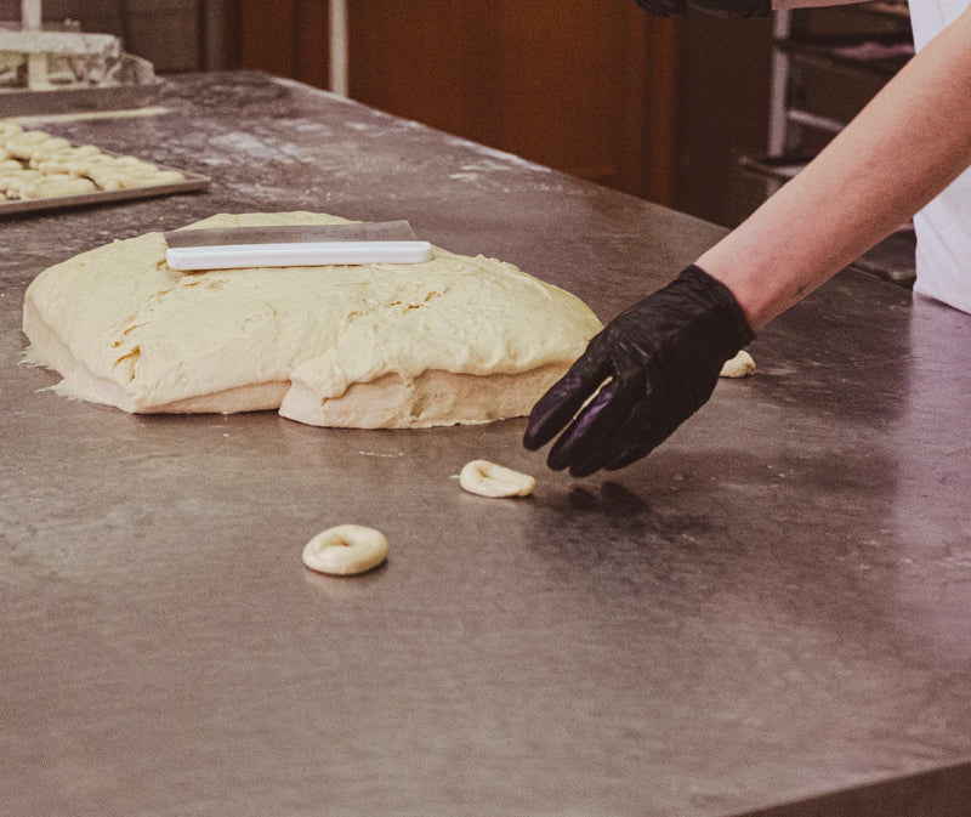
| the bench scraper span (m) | 0.2 |
